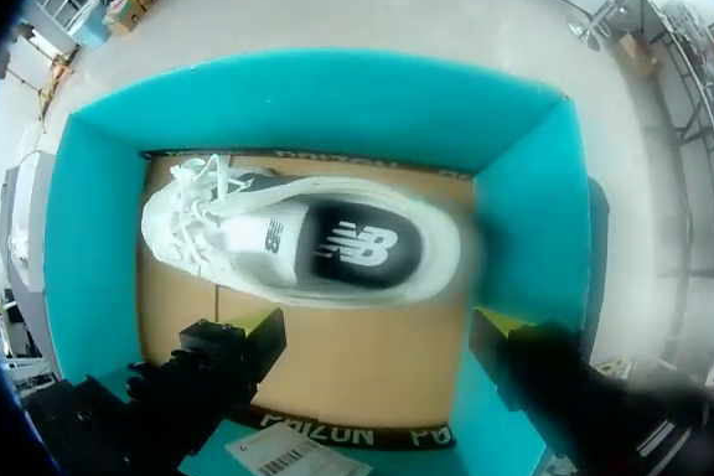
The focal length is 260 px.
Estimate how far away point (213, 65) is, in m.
0.100
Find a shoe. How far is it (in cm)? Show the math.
Location: (303, 241)
Endpoints: (290, 304), (311, 176)
Size in the image = √((311 − 290)² + (304 − 176)²) = 130 px
Real size ≈ 7.6 cm
Depth = focal length × real size / size in the image = 260 × 7.6 / 130 = 15.2 cm
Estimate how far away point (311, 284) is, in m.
0.155
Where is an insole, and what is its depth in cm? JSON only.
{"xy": [357, 244], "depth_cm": 19.2}
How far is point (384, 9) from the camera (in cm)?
27.8
